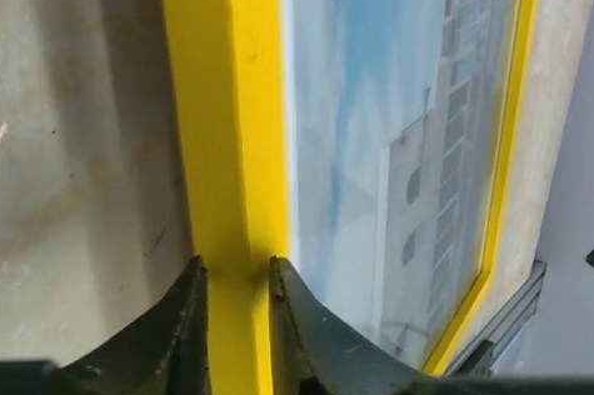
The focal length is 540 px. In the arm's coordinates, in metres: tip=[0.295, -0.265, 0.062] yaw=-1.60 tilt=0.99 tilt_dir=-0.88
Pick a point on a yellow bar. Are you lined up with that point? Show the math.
Yellow bar: at (220, 90)
Spot straight below the gripper: (240, 271)
Error right in the image ≈ -0.009 m
Error up in the image ≈ 0.050 m
Image right, in the arm's axes = (cos(yaw), sin(yaw)) = (cos(-1.60), sin(-1.60)) = (-0.029, -1.000)
Image up, in the arm's axes = (-sin(yaw), cos(yaw)) = (1.000, -0.029)
Move = error right * image right + error up * image up = -0.009 * (-0.029, -1.000) + 0.050 * (1.000, -0.029) = (0.050, 0.008) m
Goal = tip + move = (0.295, -0.265) + (0.050, 0.008) = (0.345, -0.257) m
Length of the move = sqrt(0.050^2 + 0.008^2) = 0.051 m
Lined up (within 0.02 m)? 0.051 >= 0.02, so no
